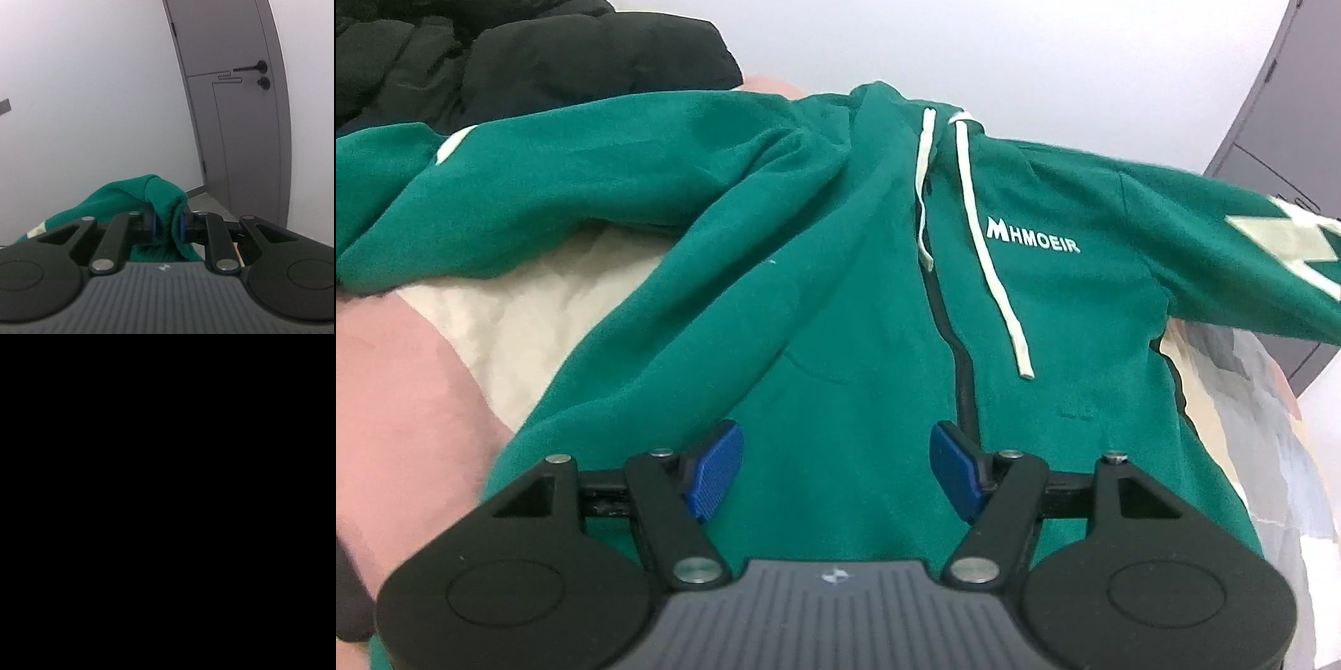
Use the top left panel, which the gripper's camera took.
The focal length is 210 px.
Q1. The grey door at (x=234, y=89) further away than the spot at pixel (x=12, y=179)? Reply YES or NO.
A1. NO

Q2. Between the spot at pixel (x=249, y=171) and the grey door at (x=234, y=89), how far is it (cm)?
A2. It's about 43.9 cm.

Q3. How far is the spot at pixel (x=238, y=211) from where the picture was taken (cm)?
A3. I'd say 135.7 cm.

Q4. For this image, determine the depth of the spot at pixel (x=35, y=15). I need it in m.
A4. I'd say 1.002 m.

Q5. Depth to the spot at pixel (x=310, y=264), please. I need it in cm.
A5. 5.1 cm from the camera.

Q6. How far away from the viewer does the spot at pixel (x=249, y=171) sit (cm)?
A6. 110.5 cm or so.

